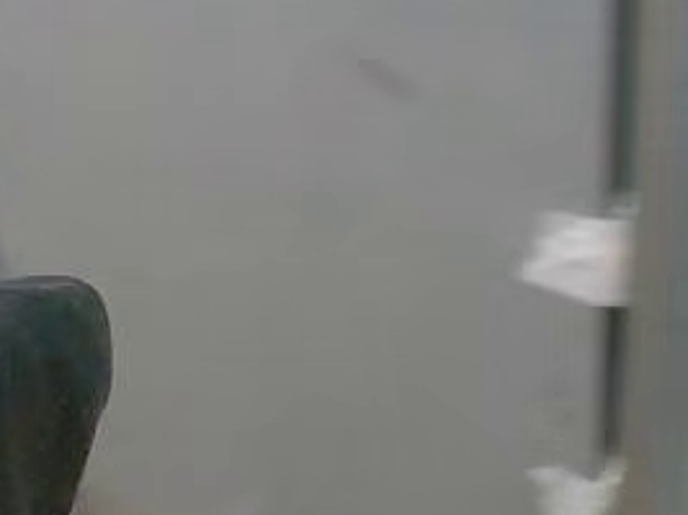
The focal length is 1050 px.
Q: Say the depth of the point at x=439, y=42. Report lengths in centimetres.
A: about 37.0 centimetres
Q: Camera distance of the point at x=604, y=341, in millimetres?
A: about 399 millimetres
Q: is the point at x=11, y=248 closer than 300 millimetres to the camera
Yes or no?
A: no
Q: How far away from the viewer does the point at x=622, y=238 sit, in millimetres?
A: about 371 millimetres
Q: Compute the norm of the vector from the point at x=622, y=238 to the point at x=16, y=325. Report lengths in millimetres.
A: about 315 millimetres
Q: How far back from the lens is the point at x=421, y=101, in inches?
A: about 15.3 inches
